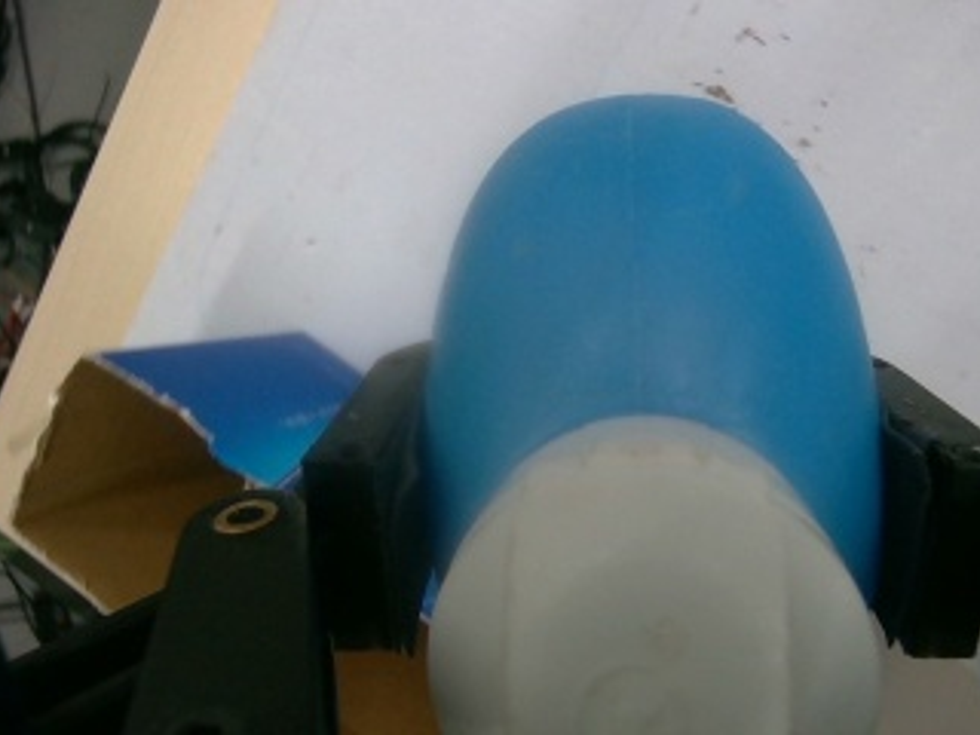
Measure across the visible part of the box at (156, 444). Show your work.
Physical span: about 17.3 cm
Endpoints: (28, 548), (292, 334)
Span in the image = sqrt((292 - 28)^2 + (548 - 334)^2) = 340 px
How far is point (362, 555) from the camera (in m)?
0.075
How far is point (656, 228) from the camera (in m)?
0.083
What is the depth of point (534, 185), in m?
0.091
